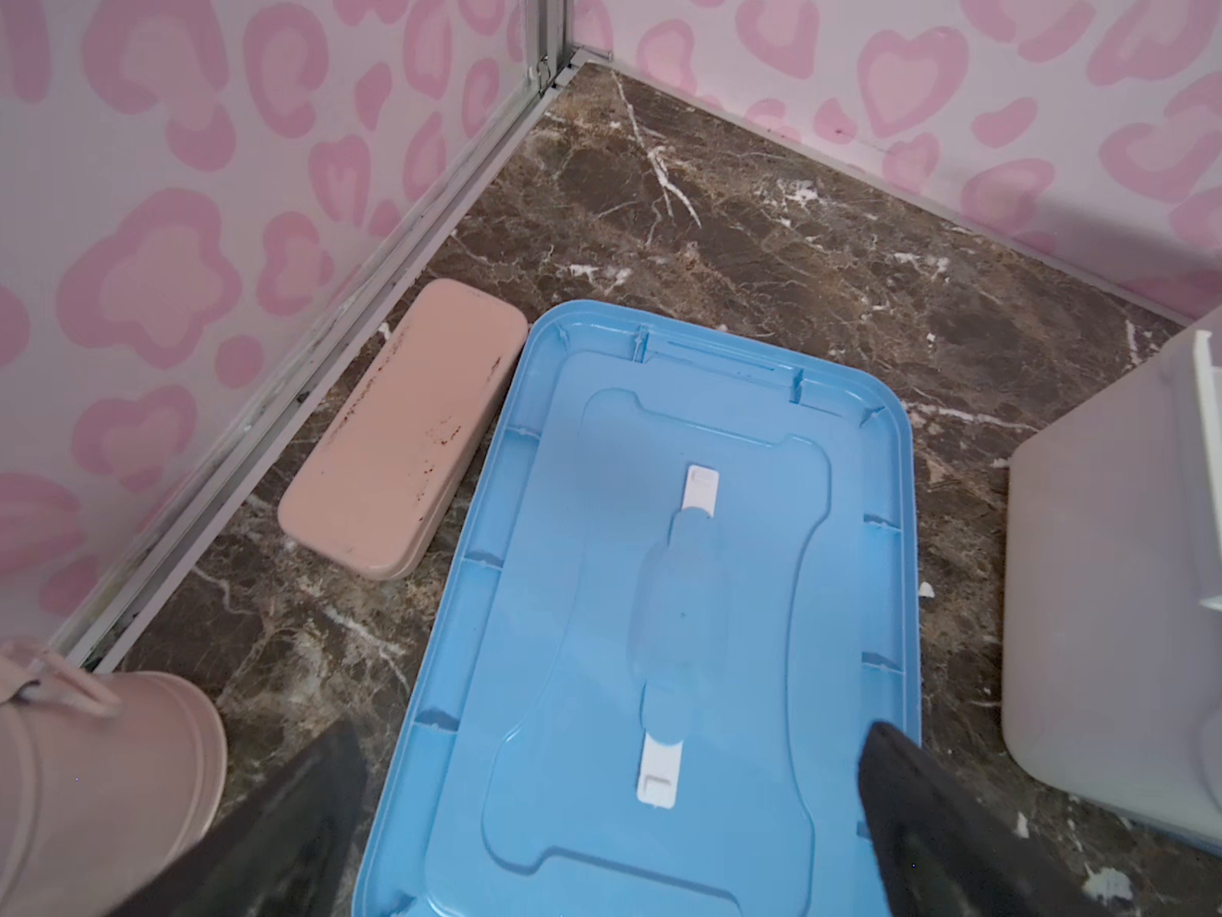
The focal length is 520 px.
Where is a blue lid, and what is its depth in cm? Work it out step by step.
Pixel: (674, 657)
Opposite edges: (441, 602), (919, 692)
Span in pixels = √((919 − 441)² + (692 − 602)²) = 486 px
Physical span ≈ 25.2 cm
Depth = focal length × physical span / span in pixels = 520 × 25.2 / 486 = 27.0 cm
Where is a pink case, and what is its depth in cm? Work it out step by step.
Pixel: (368, 494)
Opposite edges: (334, 560), (479, 292)
Span in pixels = √((479 − 334)² + (560 − 292)²) = 305 px
Physical span ≈ 16.1 cm
Depth = focal length × physical span / span in pixels = 520 × 16.1 / 305 = 27.4 cm
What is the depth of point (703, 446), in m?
0.317
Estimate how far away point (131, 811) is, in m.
0.187
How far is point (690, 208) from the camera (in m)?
0.393
